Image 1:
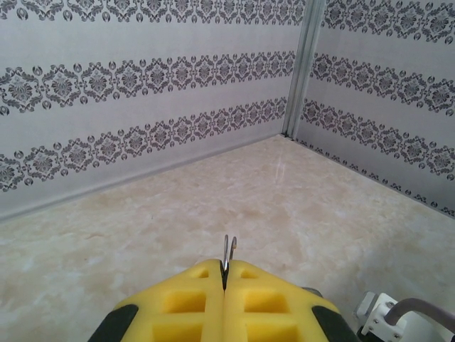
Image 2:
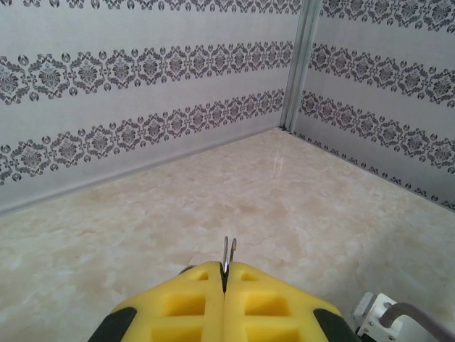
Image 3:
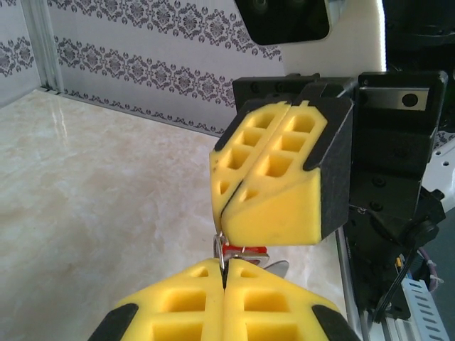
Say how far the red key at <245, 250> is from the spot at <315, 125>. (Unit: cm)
5.7 centimetres
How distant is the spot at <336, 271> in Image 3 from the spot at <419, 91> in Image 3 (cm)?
35.5 centimetres
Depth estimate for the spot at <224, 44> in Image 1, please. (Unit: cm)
64.4 centimetres
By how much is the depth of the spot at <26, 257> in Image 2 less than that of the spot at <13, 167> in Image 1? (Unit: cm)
7.9 centimetres
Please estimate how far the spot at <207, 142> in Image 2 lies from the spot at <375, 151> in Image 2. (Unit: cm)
44.2 centimetres
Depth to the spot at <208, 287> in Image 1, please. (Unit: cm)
7.3 centimetres
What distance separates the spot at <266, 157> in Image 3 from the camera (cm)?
10.9 centimetres
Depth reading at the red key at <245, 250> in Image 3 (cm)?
11.3 centimetres
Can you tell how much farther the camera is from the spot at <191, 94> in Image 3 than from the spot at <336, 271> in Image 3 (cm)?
27.7 centimetres
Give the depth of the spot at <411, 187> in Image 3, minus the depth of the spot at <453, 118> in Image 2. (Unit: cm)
-47.6 centimetres
